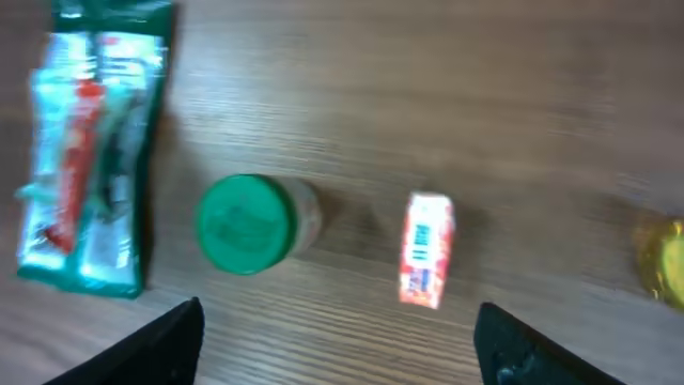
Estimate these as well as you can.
Prompt: A horizontal line sweeps down the photo from the top edge. Which of the green-lidded jar or the green glove packet at (129, 127) does it touch first?
Response: The green glove packet.

Prompt: To pan the camera from the green-lidded jar toward the green glove packet at (129, 127), which way should it turn, left or right?
Response: Left.

Prompt: For a viewer looking at a mirror reflection of this photo, which item sits on the left-hand side, the green-lidded jar or the green glove packet at (129, 127)?
Response: The green-lidded jar.

